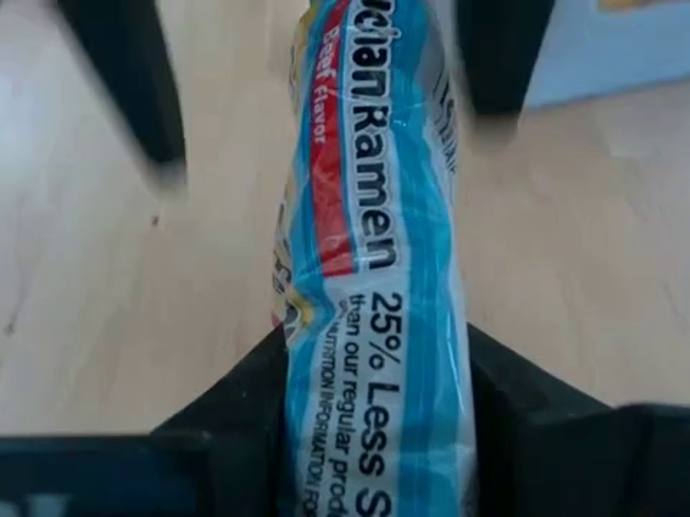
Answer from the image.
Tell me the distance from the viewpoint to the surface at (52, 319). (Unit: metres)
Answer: roughly 0.184 m
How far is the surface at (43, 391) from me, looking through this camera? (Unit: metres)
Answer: roughly 0.169 m
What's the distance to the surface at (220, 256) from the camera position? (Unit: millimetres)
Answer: roughly 204 mm
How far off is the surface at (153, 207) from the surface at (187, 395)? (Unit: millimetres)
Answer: roughly 91 mm
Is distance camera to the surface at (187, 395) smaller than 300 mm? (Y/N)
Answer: Y
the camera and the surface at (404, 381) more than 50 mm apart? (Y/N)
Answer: Y
